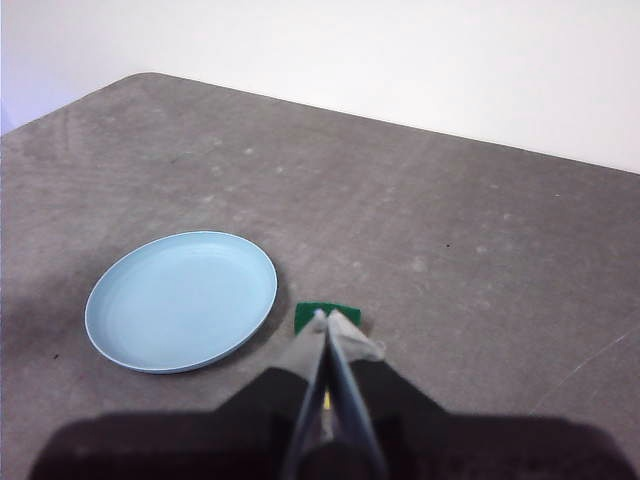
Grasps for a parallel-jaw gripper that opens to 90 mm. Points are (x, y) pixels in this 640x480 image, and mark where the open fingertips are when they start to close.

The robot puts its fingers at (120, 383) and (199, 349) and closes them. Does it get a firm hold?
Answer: No

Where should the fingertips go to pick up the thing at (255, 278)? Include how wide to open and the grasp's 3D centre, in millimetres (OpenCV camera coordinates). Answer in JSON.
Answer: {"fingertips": [[159, 335], [162, 400]], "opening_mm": 76, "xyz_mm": [-163, 124, 441]}

